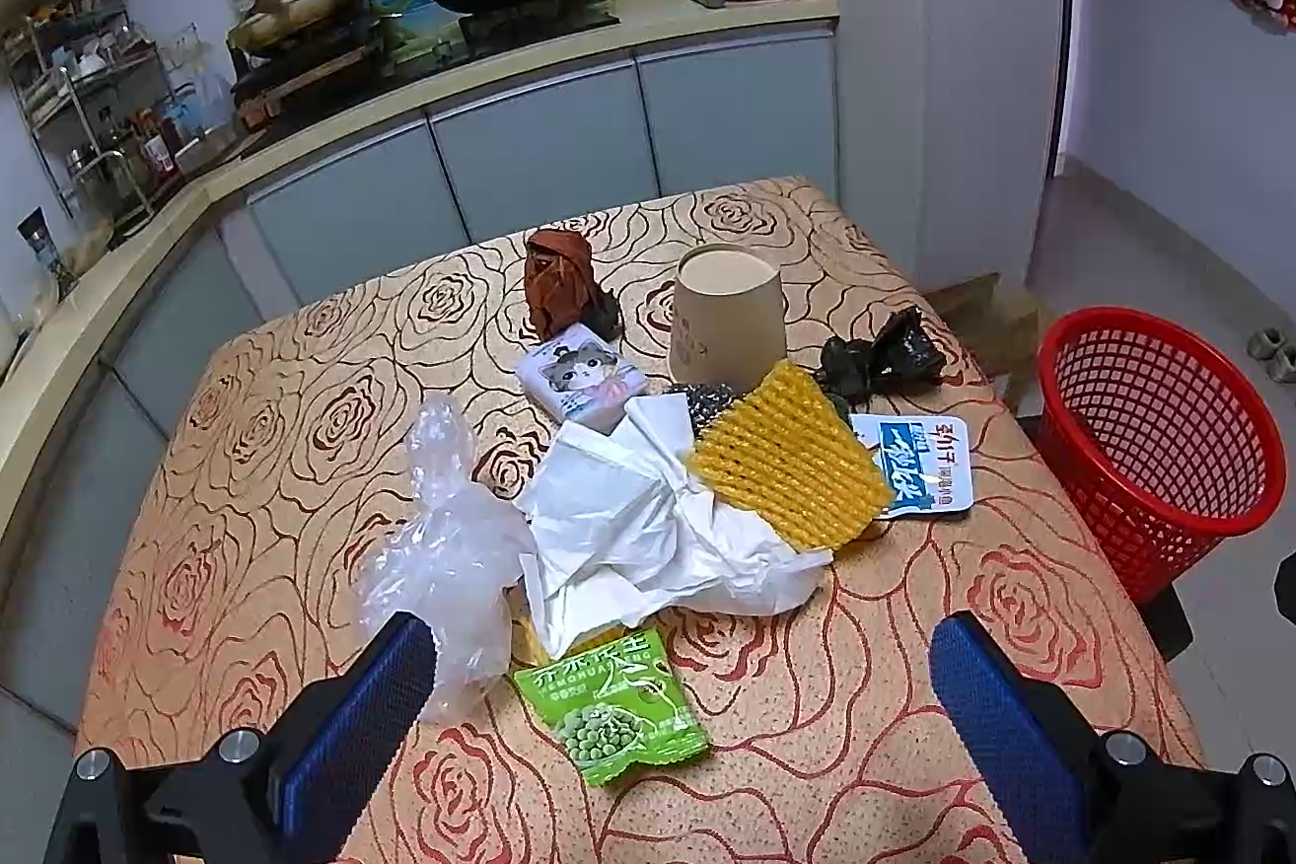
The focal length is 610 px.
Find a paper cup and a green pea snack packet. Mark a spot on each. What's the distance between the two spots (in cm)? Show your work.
Paper cup: at (726, 336), depth ≈ 29.4 cm
Green pea snack packet: at (611, 701), depth ≈ 21.2 cm
Difference in the image plane ≈ 15.7 cm
Depth difference = 29.4 - 21.2 = 8.2 cm
Total distance = √(difference in the image plane² + depth difference²) = √(15.7² + 8.2²) = 17.7 cm
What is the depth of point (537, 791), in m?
0.22
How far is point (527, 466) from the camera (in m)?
0.34
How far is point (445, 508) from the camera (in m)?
0.25
